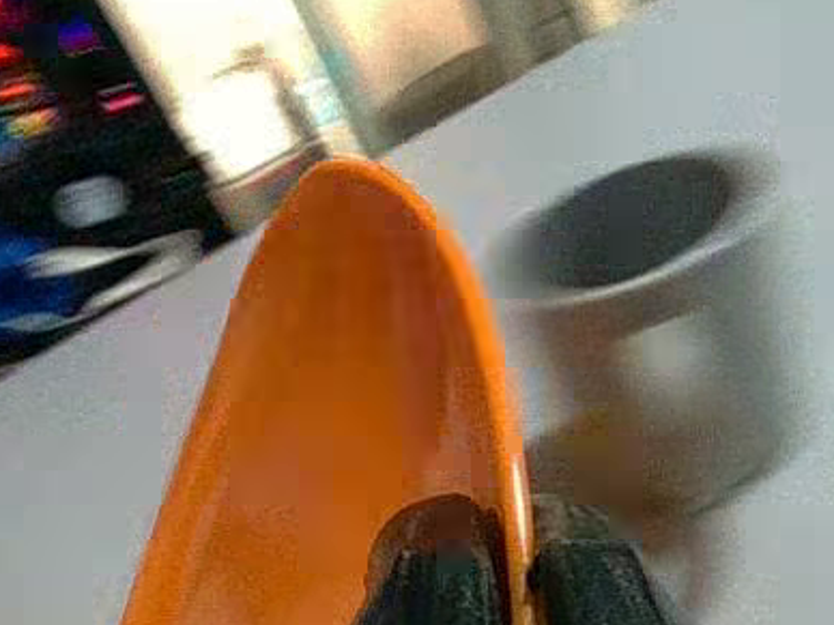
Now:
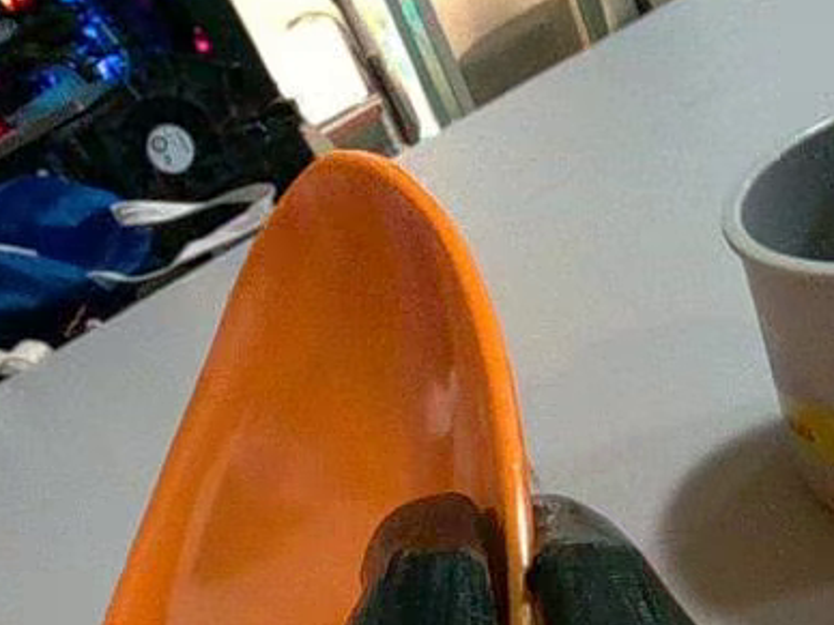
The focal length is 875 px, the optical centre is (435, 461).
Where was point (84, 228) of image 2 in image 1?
[8, 276]
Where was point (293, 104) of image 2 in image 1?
[210, 156]
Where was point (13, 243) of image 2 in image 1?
out of view
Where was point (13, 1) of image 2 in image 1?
out of view
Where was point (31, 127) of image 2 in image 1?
out of view
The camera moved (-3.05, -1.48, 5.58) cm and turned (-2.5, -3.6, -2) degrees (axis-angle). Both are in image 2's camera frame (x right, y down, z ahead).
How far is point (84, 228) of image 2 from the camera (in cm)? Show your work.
In image 1: (8, 276)
Lens distortion: small
Without the rotation = (8, 276) rotated by (2.5, 3.6, 2) degrees = (77, 228)
Parallax in x = 77 - 84 = -7 px, too small to triangulate
Depth by eye ≈ 79.8 cm
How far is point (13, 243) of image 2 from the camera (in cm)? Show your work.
In image 1: out of view, so can't triangulate
Depth by eye ≈ 77.7 cm
